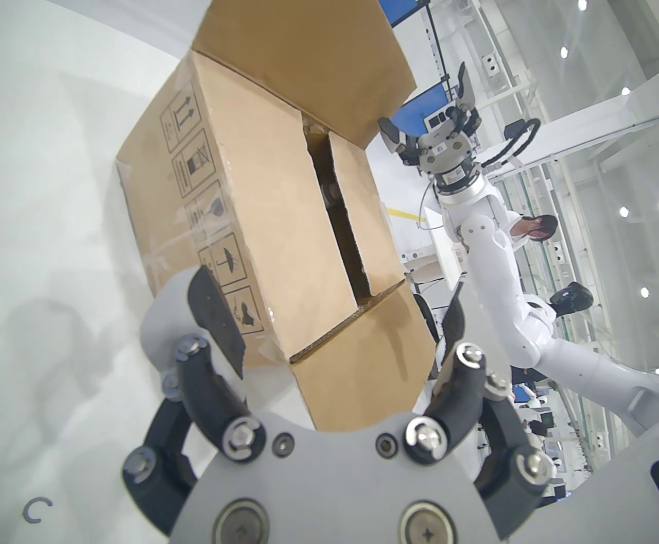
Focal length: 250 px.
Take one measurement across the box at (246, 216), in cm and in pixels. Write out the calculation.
Actual size ≈ 33.4 cm
Endpoints: (133, 225), (383, 206)
Size in the image = √((383 − 133)² + (225 − 206)²) = 251 px
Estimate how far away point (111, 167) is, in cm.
24.5
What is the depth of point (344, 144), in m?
0.349
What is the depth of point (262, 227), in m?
0.181
